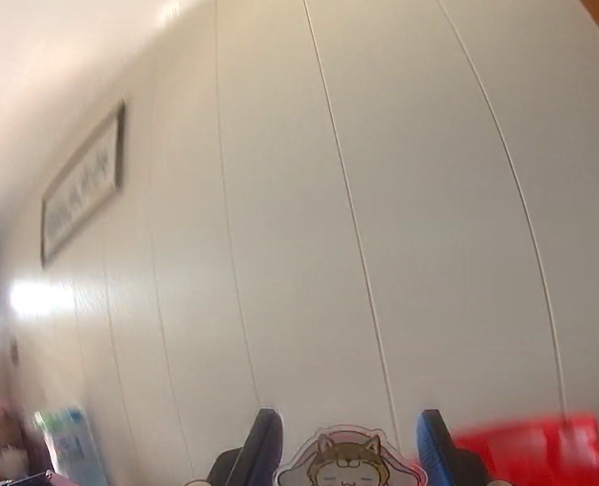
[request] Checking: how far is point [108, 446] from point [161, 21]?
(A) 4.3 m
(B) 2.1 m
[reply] (B) 2.1 m
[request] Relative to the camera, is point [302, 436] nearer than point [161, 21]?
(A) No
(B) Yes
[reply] (B) Yes
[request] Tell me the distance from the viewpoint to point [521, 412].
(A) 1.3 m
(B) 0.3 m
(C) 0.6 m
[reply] (C) 0.6 m
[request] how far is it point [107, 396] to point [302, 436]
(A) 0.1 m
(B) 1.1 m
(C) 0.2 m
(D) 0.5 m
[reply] (B) 1.1 m
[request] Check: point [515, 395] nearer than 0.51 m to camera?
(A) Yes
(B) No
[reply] (B) No
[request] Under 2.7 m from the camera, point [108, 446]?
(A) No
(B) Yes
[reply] (B) Yes
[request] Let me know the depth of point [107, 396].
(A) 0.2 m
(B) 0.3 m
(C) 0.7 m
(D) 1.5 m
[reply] (D) 1.5 m
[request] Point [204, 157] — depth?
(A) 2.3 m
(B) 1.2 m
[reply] (B) 1.2 m
